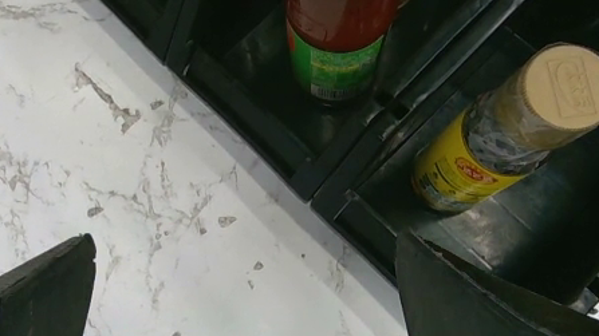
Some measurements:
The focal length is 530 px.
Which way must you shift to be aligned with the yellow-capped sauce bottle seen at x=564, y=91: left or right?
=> right
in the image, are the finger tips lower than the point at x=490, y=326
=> no
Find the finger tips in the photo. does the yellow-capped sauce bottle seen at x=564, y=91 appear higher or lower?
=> higher
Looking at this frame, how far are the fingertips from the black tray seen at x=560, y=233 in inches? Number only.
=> 9.0
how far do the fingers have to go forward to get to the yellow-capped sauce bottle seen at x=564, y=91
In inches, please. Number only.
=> 1.7
